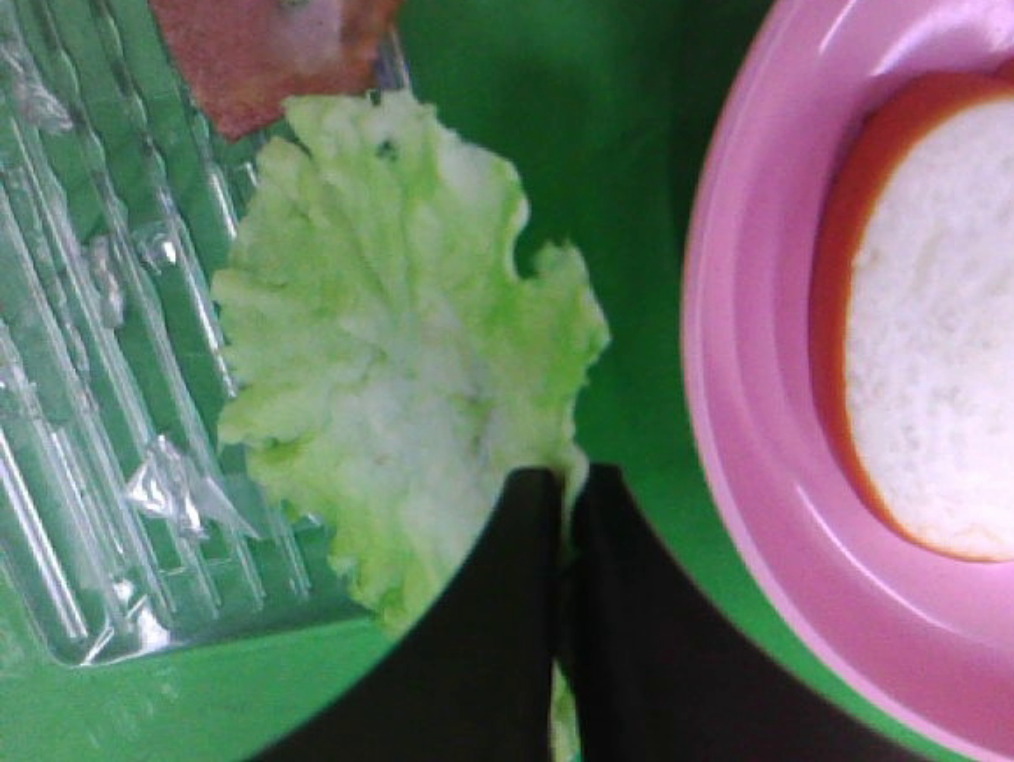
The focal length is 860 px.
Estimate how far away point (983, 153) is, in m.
0.148
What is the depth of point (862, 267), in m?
0.156
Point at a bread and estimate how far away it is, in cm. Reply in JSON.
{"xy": [969, 274], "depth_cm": 15.4}
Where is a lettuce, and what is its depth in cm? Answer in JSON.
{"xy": [407, 367], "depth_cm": 13.9}
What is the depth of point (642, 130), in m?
0.170
